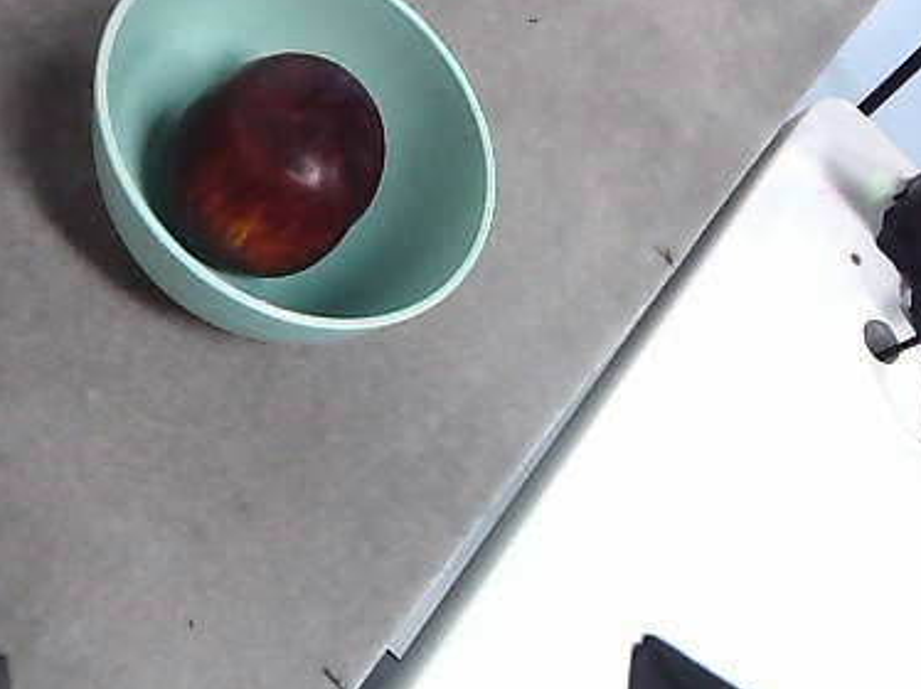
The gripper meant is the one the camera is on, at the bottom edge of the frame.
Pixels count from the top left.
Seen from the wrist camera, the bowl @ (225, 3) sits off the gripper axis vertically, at 7 centimeters up.
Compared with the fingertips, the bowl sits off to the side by 3 centimeters to the left.
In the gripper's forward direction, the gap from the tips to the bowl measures 25 centimeters.
